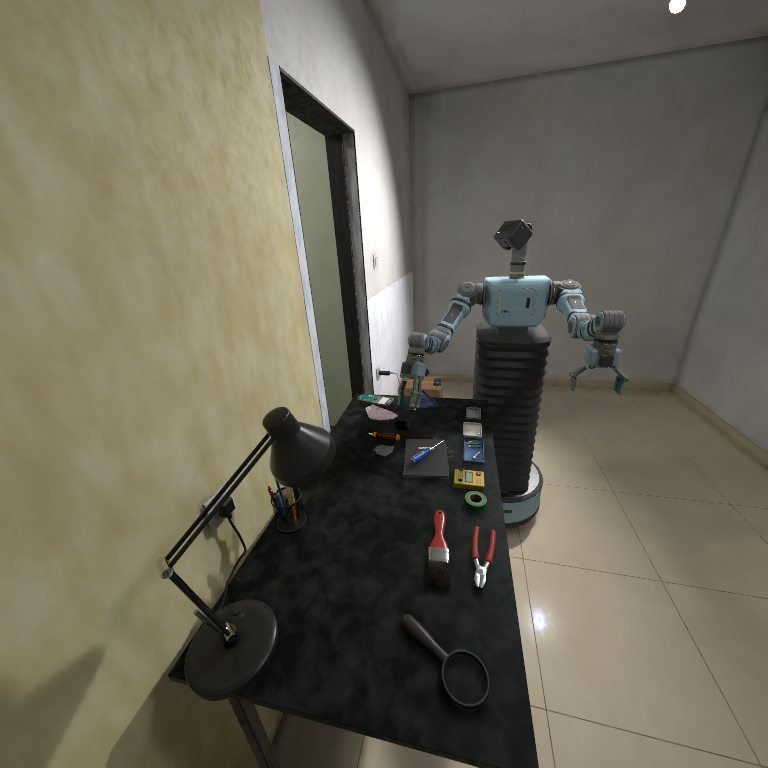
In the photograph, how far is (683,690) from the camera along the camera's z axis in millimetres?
1174

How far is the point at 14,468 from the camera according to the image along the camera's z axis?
17.18 inches

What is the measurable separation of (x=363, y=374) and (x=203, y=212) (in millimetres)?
1437

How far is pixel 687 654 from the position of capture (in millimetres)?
1270

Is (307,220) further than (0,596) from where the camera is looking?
Yes

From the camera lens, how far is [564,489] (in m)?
2.100

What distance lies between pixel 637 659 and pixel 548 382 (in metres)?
2.546

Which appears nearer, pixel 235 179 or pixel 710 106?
pixel 235 179

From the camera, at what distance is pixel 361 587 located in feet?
2.477

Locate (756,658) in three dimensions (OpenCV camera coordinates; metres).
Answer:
(1.405, 1.035, 1.247)

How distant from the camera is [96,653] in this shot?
548 mm

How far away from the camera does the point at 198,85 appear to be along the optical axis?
27.24 inches

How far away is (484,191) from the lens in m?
2.909

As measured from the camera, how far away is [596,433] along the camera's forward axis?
2642 millimetres

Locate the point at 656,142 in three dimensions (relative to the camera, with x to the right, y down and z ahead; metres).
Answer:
(2.077, -1.841, 2.520)

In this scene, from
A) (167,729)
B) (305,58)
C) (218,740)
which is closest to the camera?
(167,729)

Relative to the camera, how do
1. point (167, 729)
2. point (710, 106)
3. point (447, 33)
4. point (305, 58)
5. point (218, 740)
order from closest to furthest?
1. point (167, 729)
2. point (218, 740)
3. point (305, 58)
4. point (447, 33)
5. point (710, 106)

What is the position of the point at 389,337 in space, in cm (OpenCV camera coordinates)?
(4.1, -35.0, 248.9)

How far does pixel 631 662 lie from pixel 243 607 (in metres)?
1.476

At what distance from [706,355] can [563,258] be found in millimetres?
1423

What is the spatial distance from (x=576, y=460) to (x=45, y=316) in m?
2.716

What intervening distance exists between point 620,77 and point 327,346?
9.561ft

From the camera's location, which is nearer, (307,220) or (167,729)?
(167,729)
